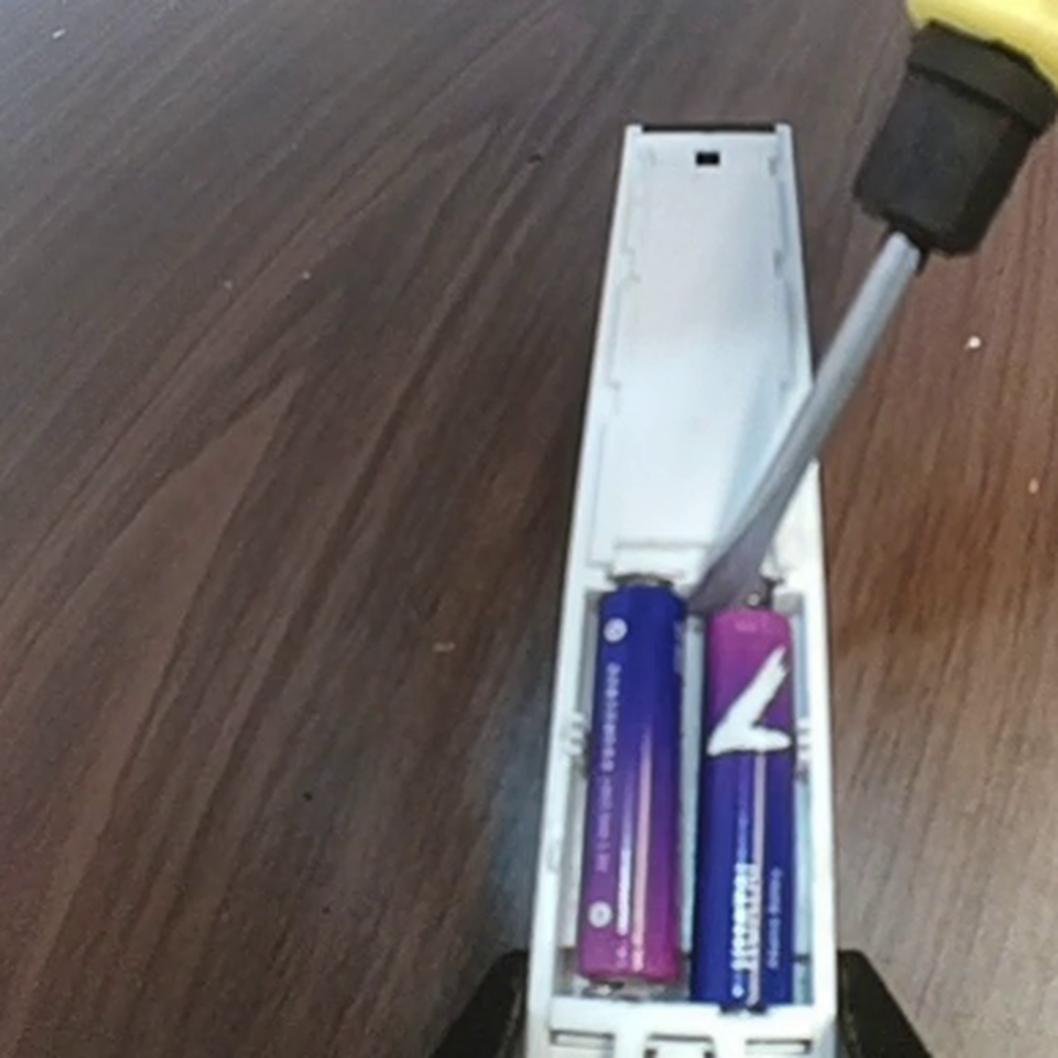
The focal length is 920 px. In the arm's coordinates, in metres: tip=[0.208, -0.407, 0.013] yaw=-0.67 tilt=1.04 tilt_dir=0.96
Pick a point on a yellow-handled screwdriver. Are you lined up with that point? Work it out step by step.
Yellow-handled screwdriver: pixel (1013, 14)
Spot straight below the gripper: (678, 994)
Error right in the image ≈ 0.034 m
Error up in the image ≈ 0.062 m
Image right, in the arm's axes = (cos(yaw), sin(yaw)) = (cos(-0.67), sin(-0.67)) = (0.784, -0.621)
Image up, in the arm's axes = (-sin(yaw), cos(yaw)) = (0.621, 0.784)
Move = error right × image right + error up × image up = 0.034 × (0.784, -0.621) + 0.062 × (0.621, 0.784) = (0.065, 0.027) m
Goal = tip + move = (0.208, -0.407) + (0.065, 0.027) = (0.273, -0.380) m
Distance to move = √(0.065² + 0.027²) = 0.070 m
Lined up (within 0.02 m)? 0.070 ≥ 0.02, so no
